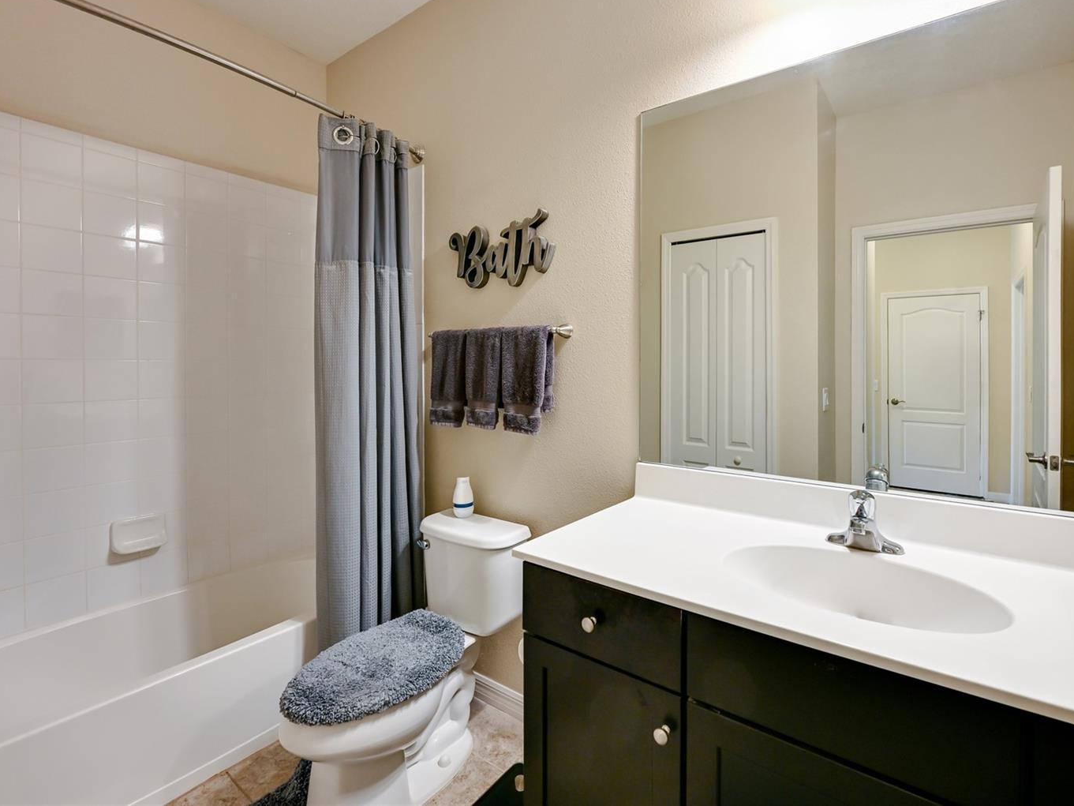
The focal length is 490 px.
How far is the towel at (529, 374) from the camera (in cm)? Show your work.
Edge pixels: (526, 326), (525, 433)
Real span ≈ 36.3 cm
Apparent span = √((526 − 525)² + (433 − 326)²) = 107 px
Depth = focal length × real span / apparent span = 490 × 36.3 / 107 = 166.2 cm
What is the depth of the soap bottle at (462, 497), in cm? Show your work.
Edge pixels: (463, 476), (463, 518)
Real span ≈ 15.5 cm
Apparent span = 518 − 476 = 42 px
Depth = focal length × real span / apparent span = 490 × 15.5 / 42 = 180.8 cm
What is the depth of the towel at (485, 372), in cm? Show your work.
Edge pixels: (484, 328), (483, 429)
Real span ≈ 36.3 cm
Apparent span = √((484 − 483)² + (429 − 328)²) = 101 px
Depth = focal length × real span / apparent span = 490 × 36.3 / 101 = 176.1 cm
